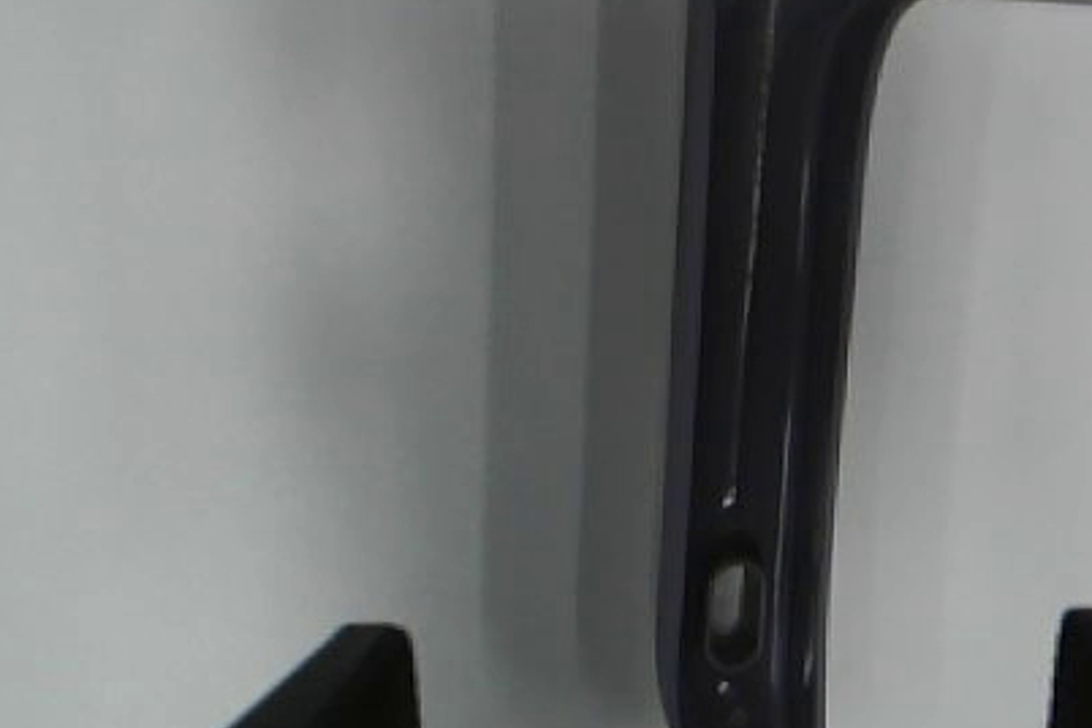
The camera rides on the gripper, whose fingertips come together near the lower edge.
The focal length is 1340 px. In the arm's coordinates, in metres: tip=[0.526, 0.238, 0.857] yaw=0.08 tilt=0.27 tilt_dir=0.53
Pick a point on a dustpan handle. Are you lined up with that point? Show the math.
Dustpan handle: pixel (772, 476)
Spot straight below the gripper: (539, 358)
Error right in the image ≈ 0.042 m
Error up in the image ≈ -0.023 m
Image right, in the arm's axes = (cos(yaw), sin(yaw)) = (cos(0.08), sin(0.08)) = (0.997, 0.080)
Image up, in the arm's axes = (-sin(yaw), cos(yaw)) = (-0.080, 0.997)
Move = error right · image right + error up · image up = 0.042 · (0.997, 0.080) + (-0.023) · (-0.080, 0.997) = (0.044, -0.020) m
New position = tip + move = (0.526, 0.238) + (0.044, -0.020) = (0.570, 0.218) m
Length of the move = √(0.044² + (-0.020)²) = 0.048 m
Lined up (within 0.02 m)? 0.048 ≥ 0.02, so no
